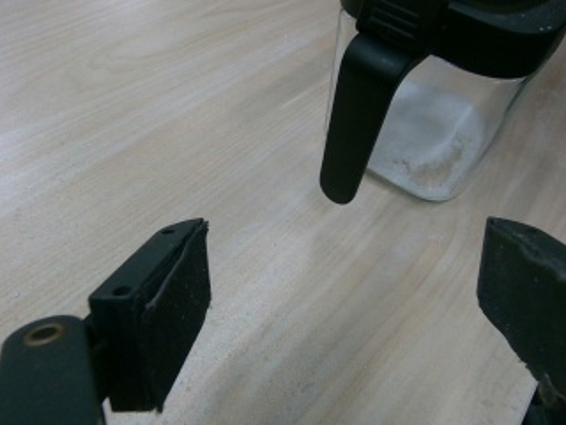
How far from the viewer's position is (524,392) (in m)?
0.124

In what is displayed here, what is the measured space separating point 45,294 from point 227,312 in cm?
6.5

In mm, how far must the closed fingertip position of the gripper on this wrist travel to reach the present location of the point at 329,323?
42

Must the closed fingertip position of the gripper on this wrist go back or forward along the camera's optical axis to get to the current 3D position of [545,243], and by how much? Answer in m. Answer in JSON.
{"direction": "back", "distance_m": 0.038}

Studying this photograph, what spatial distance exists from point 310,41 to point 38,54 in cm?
16.0

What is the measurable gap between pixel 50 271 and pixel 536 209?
207 millimetres

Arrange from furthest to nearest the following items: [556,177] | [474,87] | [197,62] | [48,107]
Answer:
[197,62]
[48,107]
[556,177]
[474,87]

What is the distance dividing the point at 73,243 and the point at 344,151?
0.111m

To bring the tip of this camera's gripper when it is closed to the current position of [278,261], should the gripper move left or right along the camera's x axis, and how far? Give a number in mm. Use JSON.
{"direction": "left", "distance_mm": 21}

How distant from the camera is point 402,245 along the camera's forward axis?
0.158m

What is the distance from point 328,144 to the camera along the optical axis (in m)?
0.133

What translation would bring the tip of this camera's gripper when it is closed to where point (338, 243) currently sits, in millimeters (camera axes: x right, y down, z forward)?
(4, 5, 46)

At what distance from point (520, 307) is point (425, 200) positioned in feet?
0.329

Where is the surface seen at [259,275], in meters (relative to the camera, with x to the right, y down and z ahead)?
(-0.009, 0.024, 0.149)

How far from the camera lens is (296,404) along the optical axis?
0.402 ft

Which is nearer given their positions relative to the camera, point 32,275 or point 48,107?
point 32,275

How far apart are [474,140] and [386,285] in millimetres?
65

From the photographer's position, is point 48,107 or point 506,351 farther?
point 48,107

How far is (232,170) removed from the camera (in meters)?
0.180

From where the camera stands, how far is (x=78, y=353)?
0.062 metres

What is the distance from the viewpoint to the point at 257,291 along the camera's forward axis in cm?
14.5

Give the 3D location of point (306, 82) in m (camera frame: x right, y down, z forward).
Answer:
(0.014, -0.075, 0.221)

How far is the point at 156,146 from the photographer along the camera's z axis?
0.618 ft

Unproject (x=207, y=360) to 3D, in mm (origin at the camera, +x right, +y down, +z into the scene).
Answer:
(-25, 50, 131)

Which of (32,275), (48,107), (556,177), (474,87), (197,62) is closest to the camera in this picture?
(474,87)

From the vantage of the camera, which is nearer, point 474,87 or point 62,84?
point 474,87

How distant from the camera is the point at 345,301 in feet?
0.469
